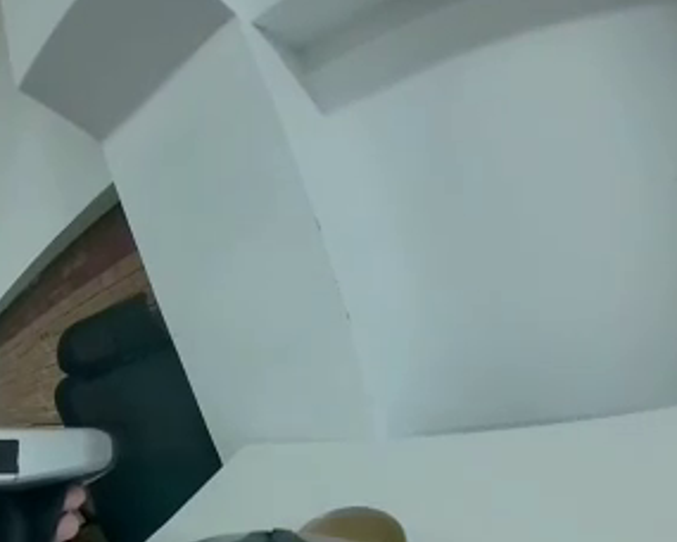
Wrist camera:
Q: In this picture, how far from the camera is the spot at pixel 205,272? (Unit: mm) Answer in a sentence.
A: From where the picture was taken, the spot at pixel 205,272 is about 623mm away.
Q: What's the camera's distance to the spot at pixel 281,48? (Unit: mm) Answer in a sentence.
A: The camera's distance to the spot at pixel 281,48 comes out to 624mm.
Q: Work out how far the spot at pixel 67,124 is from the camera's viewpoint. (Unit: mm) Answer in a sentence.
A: From the lens, the spot at pixel 67,124 is about 789mm away.
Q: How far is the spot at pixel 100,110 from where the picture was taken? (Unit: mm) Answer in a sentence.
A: Seen from the camera, the spot at pixel 100,110 lies at a depth of 619mm.
